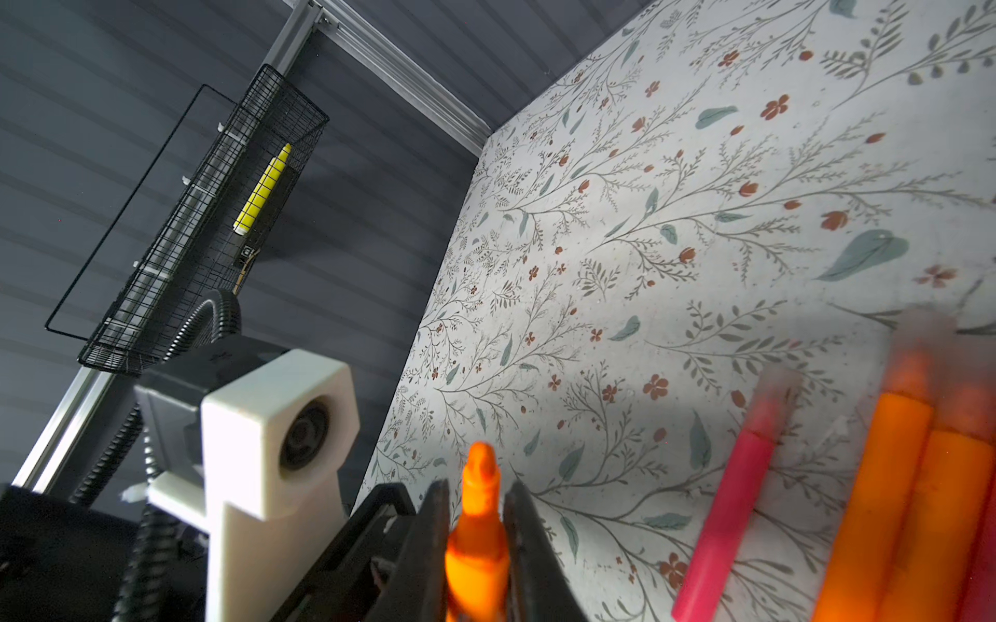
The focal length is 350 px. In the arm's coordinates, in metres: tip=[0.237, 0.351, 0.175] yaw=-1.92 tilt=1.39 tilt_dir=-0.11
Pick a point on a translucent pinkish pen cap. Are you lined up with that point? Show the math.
Translucent pinkish pen cap: pixel (776, 392)
Going straight down, the gripper lands at: (744, 577)
Offset right in the picture ≈ 0.056 m
Offset up in the picture ≈ 0.061 m
Picture right, in the arm's axes = (cos(yaw), sin(yaw)) = (cos(-1.92), sin(-1.92)) = (-0.342, -0.940)
Picture up, in the arm's axes = (-sin(yaw), cos(yaw)) = (0.940, -0.342)
Move = offset right * picture right + offset up * picture up = 0.056 * (-0.342, -0.940) + 0.061 * (0.940, -0.342) = (0.038, -0.074) m
New position = tip + move = (0.237, 0.351) + (0.038, -0.074) = (0.275, 0.277) m
Distance to move = sqrt(0.038^2 + (-0.074)^2) = 0.083 m
Lined up (within 0.02 m)? 0.083 >= 0.02, so no
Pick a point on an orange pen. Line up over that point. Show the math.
Orange pen: pixel (859, 564)
Going straight down, the gripper lands at: (744, 577)
Offset right in the picture ≈ 0.046 m
Offset up in the picture ≈ -0.004 m
Picture right, in the arm's axes = (cos(yaw), sin(yaw)) = (cos(-1.92), sin(-1.92)) = (-0.342, -0.940)
Picture up, in the arm's axes = (-sin(yaw), cos(yaw)) = (0.940, -0.342)
Move = offset right * picture right + offset up * picture up = 0.046 * (-0.342, -0.940) + (-0.004) * (0.940, -0.342) = (-0.019, -0.042) m
New position = tip + move = (0.237, 0.351) + (-0.019, -0.042) = (0.218, 0.309) m
Distance to move = sqrt((-0.019)^2 + (-0.042)^2) = 0.046 m
Lined up before moving (within 0.02 m)? 0.046 >= 0.02, so no
